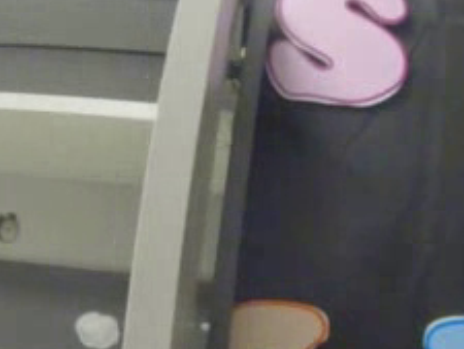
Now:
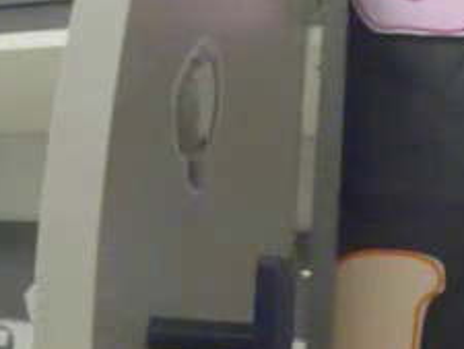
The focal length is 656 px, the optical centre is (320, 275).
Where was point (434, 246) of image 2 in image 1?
[320, 299]
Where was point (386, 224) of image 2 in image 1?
[278, 277]
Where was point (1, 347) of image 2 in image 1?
out of view
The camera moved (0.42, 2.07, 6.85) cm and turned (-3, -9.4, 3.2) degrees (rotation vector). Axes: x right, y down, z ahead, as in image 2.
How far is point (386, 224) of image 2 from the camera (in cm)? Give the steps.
In image 1: (278, 277)
Lens distortion: too large to triangulate
Depth by eye ~ 69.7 cm
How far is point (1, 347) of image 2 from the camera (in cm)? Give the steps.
In image 1: out of view, so can't triangulate
Depth by eye ~ 64.3 cm
